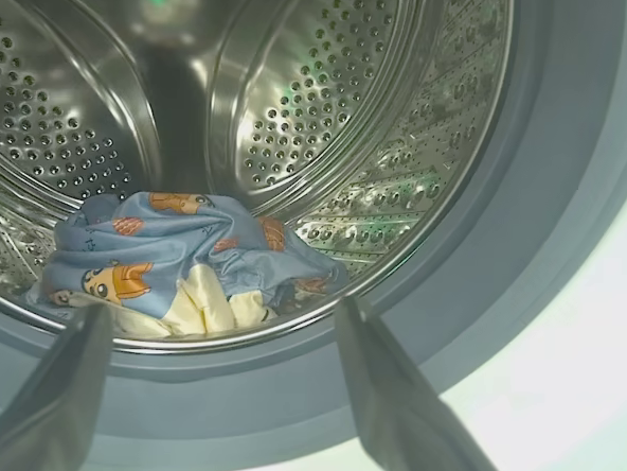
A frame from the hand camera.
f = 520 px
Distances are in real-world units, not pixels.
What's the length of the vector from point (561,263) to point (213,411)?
17.4 centimeters
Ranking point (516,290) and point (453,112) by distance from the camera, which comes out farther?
point (453,112)
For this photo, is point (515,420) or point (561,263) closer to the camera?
point (561,263)
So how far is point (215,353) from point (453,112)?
28.9 centimeters
